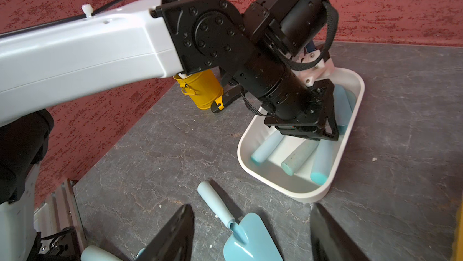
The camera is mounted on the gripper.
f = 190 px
Q1. Which direction should the gripper move sideways to line up with the white storage box at (349, 80)?
A1. right

Q2. Which direction in the image, down or up, should the white storage box at (349, 80) be moved toward the blue shovel at (251, 254)?
A2. down

Q3. With respect to the blue shovel at (251, 254), is the white storage box at (349, 80) on the right or the left as seen in the photo?
A3. right

